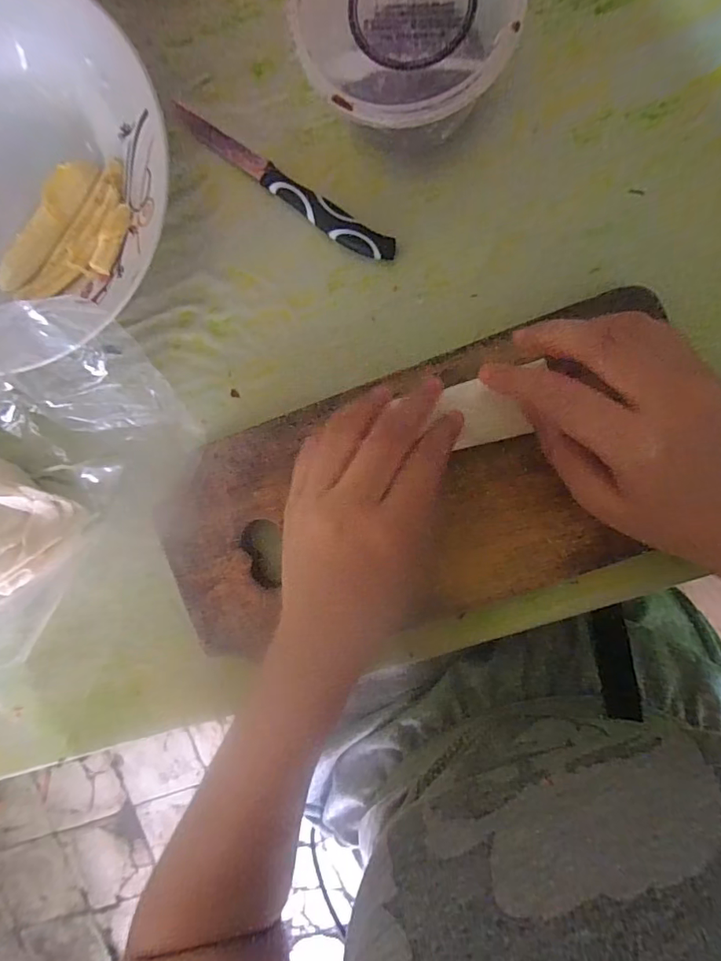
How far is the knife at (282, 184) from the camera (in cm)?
27.9
